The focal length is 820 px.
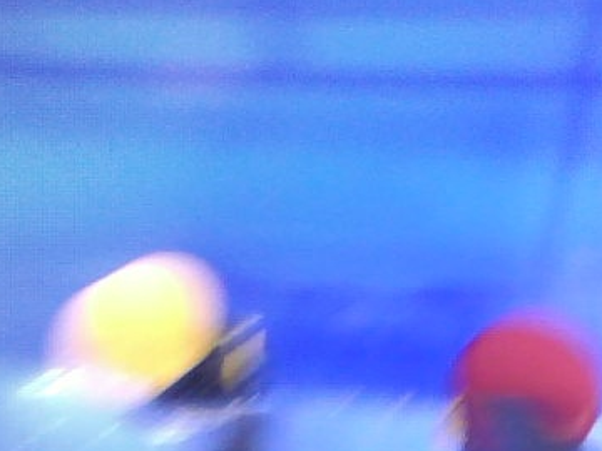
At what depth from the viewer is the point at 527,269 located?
0.289m

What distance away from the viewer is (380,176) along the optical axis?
0.823 feet

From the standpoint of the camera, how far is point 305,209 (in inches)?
10.88

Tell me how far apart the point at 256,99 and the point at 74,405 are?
0.514 feet

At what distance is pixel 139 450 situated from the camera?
1.008 ft

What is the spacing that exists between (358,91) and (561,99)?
2.05 inches

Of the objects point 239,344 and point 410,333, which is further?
point 410,333

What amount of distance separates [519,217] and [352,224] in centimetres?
5.6

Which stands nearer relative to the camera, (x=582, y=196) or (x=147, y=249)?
(x=582, y=196)

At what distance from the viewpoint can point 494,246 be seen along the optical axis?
279 mm

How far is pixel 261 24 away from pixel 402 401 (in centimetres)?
15.4

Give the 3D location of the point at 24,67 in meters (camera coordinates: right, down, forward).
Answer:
(-0.074, -0.043, 0.231)

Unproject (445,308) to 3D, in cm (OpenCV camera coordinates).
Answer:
(5.5, 3.1, 30.8)

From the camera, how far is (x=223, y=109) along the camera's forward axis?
0.233m

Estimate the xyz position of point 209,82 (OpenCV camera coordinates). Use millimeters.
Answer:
(-24, -38, 223)

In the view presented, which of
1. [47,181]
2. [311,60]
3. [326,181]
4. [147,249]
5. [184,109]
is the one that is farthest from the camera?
[147,249]

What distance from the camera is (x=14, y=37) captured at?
22.0 centimetres

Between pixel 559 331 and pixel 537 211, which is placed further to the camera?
pixel 537 211

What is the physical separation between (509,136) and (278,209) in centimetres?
8.7

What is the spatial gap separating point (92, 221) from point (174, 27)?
0.121 m

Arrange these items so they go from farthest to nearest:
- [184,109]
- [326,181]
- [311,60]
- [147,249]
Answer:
[147,249] → [326,181] → [184,109] → [311,60]

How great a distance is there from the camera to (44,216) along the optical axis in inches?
12.21

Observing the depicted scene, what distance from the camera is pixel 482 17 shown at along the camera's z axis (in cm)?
18.7
